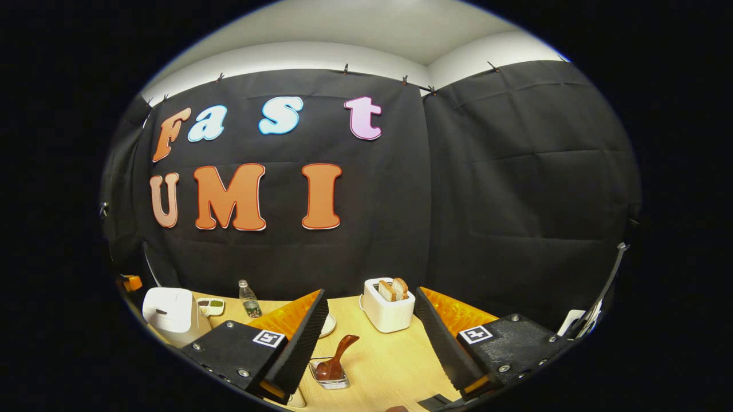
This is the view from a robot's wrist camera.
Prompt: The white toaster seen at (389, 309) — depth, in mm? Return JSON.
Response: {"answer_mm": 450}

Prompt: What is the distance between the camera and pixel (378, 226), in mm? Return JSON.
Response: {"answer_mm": 827}

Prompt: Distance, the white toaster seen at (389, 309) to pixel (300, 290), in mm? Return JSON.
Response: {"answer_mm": 483}

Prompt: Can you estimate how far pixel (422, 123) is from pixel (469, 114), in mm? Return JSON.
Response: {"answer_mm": 296}

